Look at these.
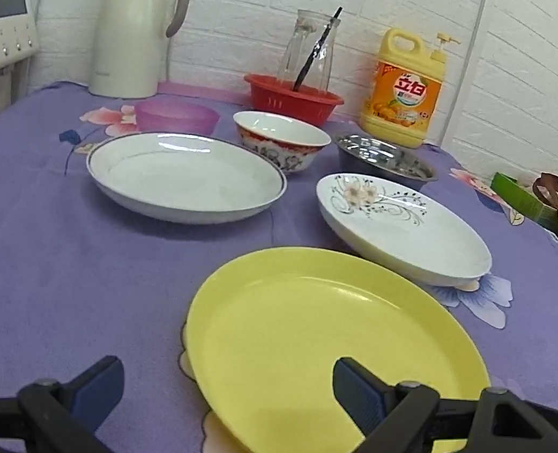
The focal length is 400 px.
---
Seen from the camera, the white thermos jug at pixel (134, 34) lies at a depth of 0.58 m.
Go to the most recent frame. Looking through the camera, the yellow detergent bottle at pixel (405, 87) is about 0.73 m away.
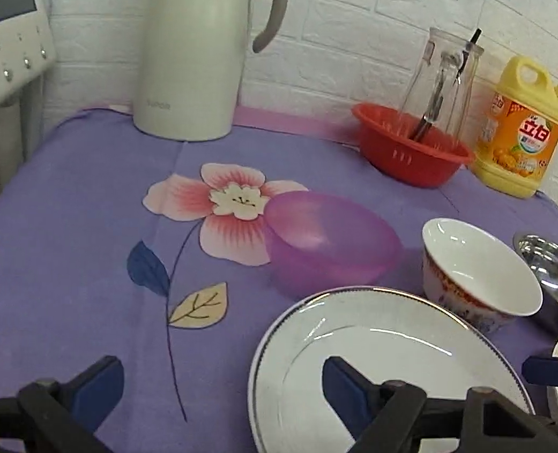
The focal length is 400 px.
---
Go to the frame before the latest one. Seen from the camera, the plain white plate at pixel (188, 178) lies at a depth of 0.36 m.
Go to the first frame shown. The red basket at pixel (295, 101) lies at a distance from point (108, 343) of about 0.53 m.
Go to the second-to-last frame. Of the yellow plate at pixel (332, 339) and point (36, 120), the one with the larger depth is point (36, 120).
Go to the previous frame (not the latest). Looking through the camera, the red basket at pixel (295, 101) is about 0.63 m away.
